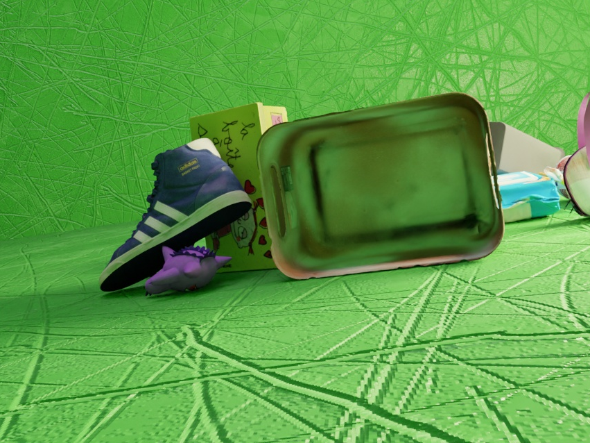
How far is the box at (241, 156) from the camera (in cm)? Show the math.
Endpoints: (240, 106), (240, 271)
Real size ~ 22.9 cm
Size in the image = 271 - 106 = 165 px
Focal length ~ 640 px
Depth = focal length * real size / size in the image = 640 * 22.9 / 165 = 88.8 cm
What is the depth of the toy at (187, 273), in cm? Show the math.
Endpoints: (146, 294), (231, 258)
Real size ~ 10.9 cm
Size in the image = sqrt((231 - 146)**2 + (294 - 258)**2) = 92 px
Depth = focal length * real size / size in the image = 640 * 10.9 / 92 = 75.8 cm
